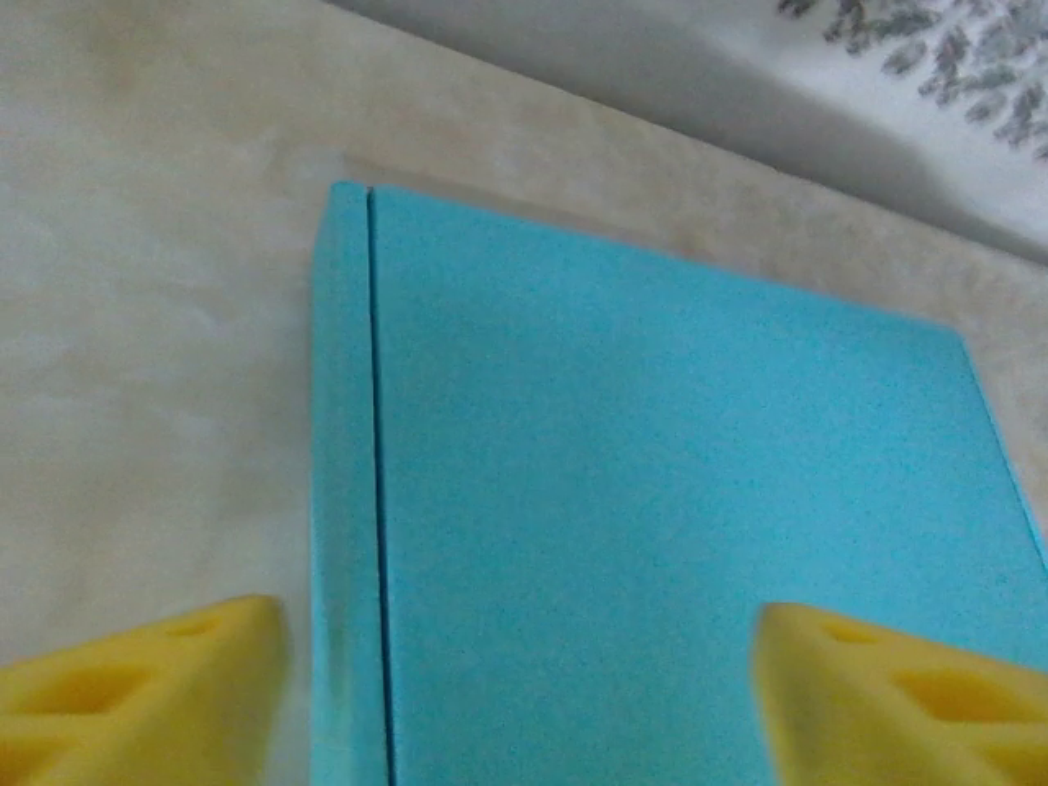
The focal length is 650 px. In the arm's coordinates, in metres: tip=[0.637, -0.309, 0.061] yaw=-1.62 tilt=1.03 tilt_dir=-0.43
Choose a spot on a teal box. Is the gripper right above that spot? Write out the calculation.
Teal box: at (591, 446)
Going straight down, the gripper lands at: (510, 635)
Offset right in the image ≈ 0.015 m
Offset up in the image ≈ 0.033 m
Image right, in the arm's axes = (cos(yaw), sin(yaw)) = (cos(-1.62), sin(-1.62)) = (-0.049, -0.999)
Image up, in the arm's axes = (-sin(yaw), cos(yaw)) = (0.999, -0.049)
Move = offset right × image right + offset up × image up = 0.015 × (-0.049, -0.999) + 0.033 × (0.999, -0.049) = (0.032, -0.017) m
Target = tip + move = (0.637, -0.309) + (0.032, -0.017) = (0.669, -0.326) m
Distance to move = √(0.032² + (-0.017)²) = 0.036 m
Lined up (within 0.02 m)? 0.036 ≥ 0.02, so no
